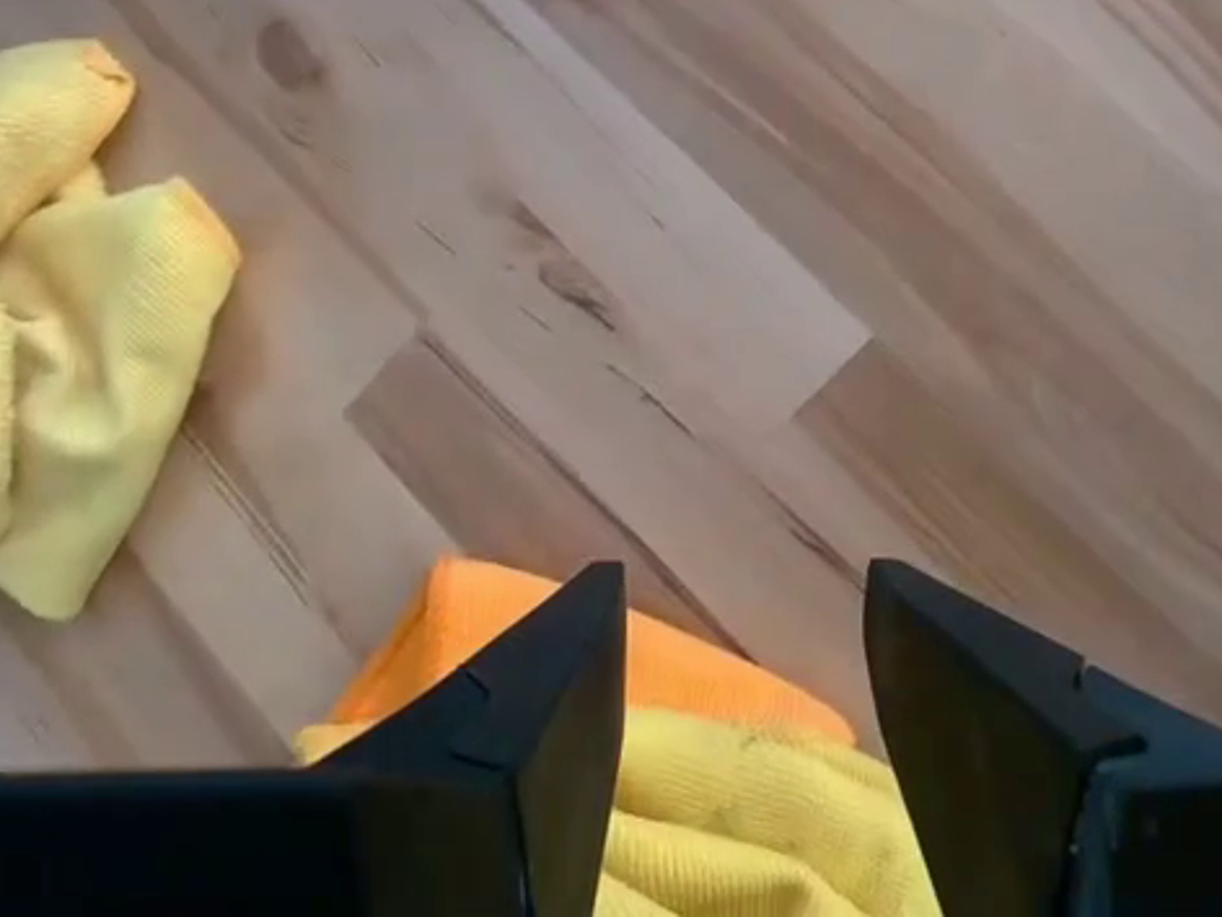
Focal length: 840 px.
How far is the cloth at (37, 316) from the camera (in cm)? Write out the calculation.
Real size ≈ 18.7 cm
Endpoints: (37, 45), (37, 612)
Size in pixels = 612 - 45 = 567 px
Distance from the camera = focal length × real size / size in pixels = 840 × 18.7 / 567 = 27.7 cm
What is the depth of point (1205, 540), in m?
0.218
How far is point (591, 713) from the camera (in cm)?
7.8
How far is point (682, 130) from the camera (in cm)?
25.0
